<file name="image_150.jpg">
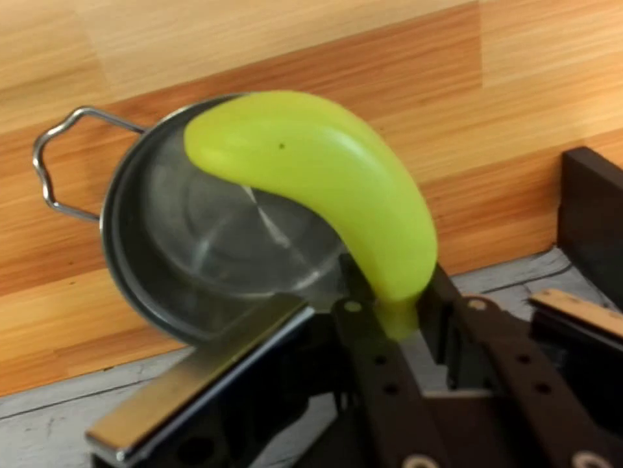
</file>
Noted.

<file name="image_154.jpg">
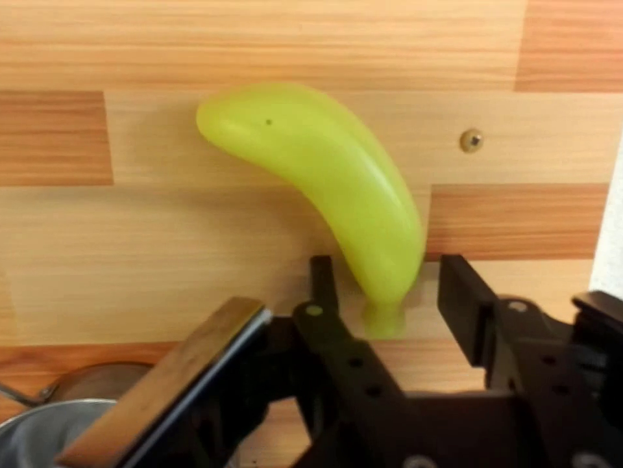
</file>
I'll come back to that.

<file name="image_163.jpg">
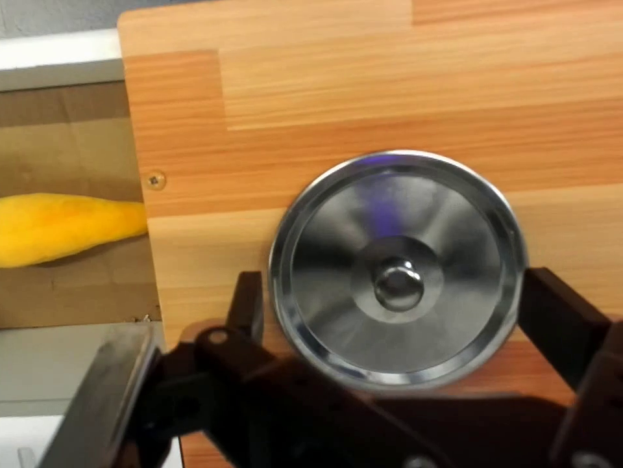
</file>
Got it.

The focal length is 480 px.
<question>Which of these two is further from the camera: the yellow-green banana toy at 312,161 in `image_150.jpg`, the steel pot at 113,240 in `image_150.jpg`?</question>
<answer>The steel pot.</answer>
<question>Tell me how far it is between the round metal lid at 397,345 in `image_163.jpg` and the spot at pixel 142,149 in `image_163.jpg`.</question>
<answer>Approximately 12.7 centimeters.</answer>
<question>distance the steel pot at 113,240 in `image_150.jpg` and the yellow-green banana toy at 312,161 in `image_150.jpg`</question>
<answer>Approximately 8.2 centimeters.</answer>
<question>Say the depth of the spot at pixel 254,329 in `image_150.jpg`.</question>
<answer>Approximately 11.5 centimeters.</answer>
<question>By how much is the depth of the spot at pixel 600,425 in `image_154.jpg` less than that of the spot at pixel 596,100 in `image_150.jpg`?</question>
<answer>10.4 centimeters.</answer>
